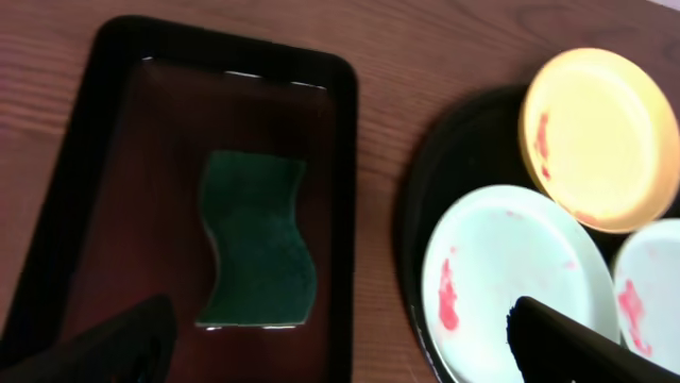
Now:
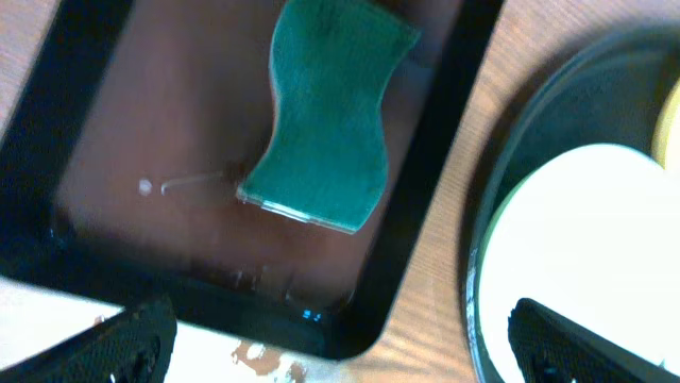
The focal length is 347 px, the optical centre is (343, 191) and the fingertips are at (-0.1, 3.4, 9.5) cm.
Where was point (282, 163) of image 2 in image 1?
[228, 292]
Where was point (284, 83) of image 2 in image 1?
[215, 231]
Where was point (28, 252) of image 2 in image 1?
out of view
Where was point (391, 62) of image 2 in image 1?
[290, 187]
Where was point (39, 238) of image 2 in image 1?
out of view
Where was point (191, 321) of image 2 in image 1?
out of view
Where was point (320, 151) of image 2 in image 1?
[255, 272]
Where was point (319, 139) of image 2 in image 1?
[252, 264]
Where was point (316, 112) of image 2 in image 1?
[244, 243]
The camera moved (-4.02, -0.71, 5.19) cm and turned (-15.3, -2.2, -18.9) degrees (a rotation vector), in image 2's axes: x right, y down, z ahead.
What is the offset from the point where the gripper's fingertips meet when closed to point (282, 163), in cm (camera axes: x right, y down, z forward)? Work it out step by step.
Same point in image 1: (228, 292)
Lens distortion: small
With the camera's turn undone = (228, 292) rotated by (15.3, 2.2, 18.9) degrees = (235, 159)
Shift in x = 235 - 282 = -47 px
Pixels from centre = 235 - 343 = -108 px
Depth = (focal length · move right - pixels from centre · move ahead) / shift = (347 · (-4.02) - (-108) · 5.19) / (-47) = (-1394.94 - (-560.52)) / (-47) = -834.42 / (-47) = 17.8 cm
Right of the camera = (x - centre x) · depth / focal length = (282 - 343) · 17.8 / 347 = -3.1 cm
Down from the camera = (y - centre y) · depth / focal length = (163 - 191) · 17.8 / 347 = -1.4 cm
Offset = (right, down, depth) - fingertips = (-3.1, -1.4, 17.8) - (-0.1, 3.4, 9.5) = (-3.0, -4.8, 8.3) cm
If I closed now, would that point be between the fingertips? no
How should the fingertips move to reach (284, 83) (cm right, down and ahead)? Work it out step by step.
Same point in image 1: (215, 231)
Lens distortion: small
With the camera's turn undone = (215, 231) rotated by (15.3, 2.2, 18.9) degrees = (237, 97)
Shift in x = 237 - 284 = -47 px
Pixels from centre = 237 - 343 = -106 px
Depth = (focal length · move right - pixels from centre · move ahead) / shift = (347 · (-4.02) - (-106) · 5.19) / (-47) = (-1394.94 - (-550.14)) / (-47) = -844.8 / (-47) = 18.0 cm
Right of the camera = (x - centre x) · depth / focal length = (284 - 343) · 18.0 / 347 = -3.1 cm
Down from the camera = (y - centre y) · depth / focal length = (83 - 191) · 18.0 / 347 = -5.6 cm
Offset = (right, down, depth) - fingertips = (-3.1, -5.6, 18.0) - (-0.1, 3.4, 9.5) = (-3.0, -9.0, 8.5) cm
If I closed now, would that point be between the fingertips? no
